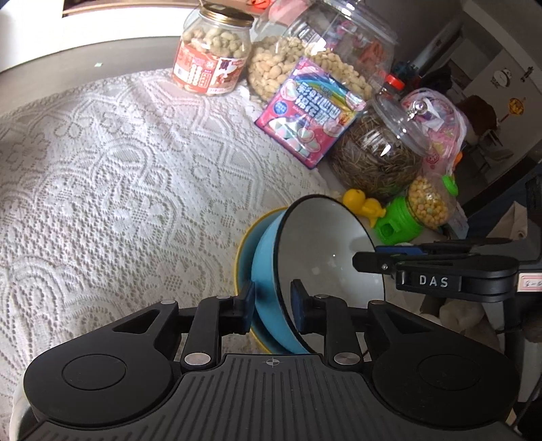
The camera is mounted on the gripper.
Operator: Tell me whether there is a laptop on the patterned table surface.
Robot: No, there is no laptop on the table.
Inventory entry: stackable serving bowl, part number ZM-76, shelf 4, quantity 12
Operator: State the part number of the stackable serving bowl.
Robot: ZM-76
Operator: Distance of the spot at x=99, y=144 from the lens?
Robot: 24.8 cm.
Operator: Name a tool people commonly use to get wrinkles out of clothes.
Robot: an iron
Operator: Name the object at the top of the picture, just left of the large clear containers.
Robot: It is a clear jar filled with small pale round snacks.
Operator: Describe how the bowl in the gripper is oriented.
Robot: tipped on its side
